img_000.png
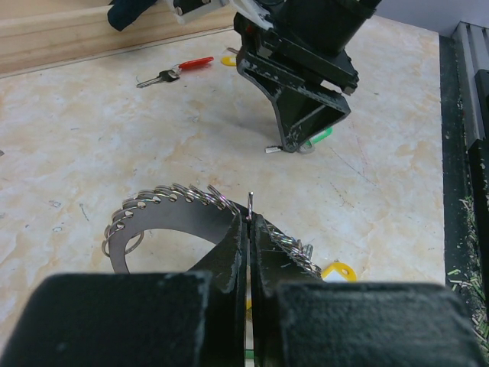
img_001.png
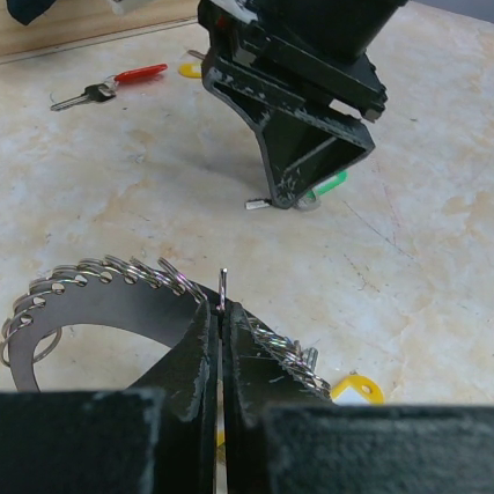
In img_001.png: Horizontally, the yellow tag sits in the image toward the right.
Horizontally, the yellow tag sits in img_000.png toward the right.
